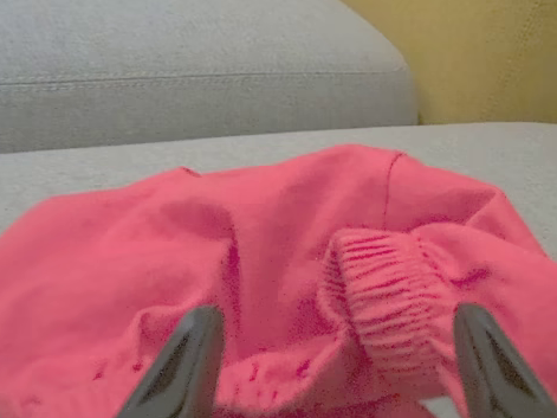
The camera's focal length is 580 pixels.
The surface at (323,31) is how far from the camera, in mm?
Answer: It's roughly 625 millimetres from the lens.
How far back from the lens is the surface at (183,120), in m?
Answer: 0.504 metres, roughly.
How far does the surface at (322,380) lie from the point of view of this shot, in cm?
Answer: Its depth is about 12.5 centimetres.
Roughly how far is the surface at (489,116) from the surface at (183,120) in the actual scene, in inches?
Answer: About 14.6 inches.
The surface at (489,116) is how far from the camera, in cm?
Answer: That's 67.8 centimetres.
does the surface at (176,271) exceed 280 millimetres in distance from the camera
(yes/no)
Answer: no
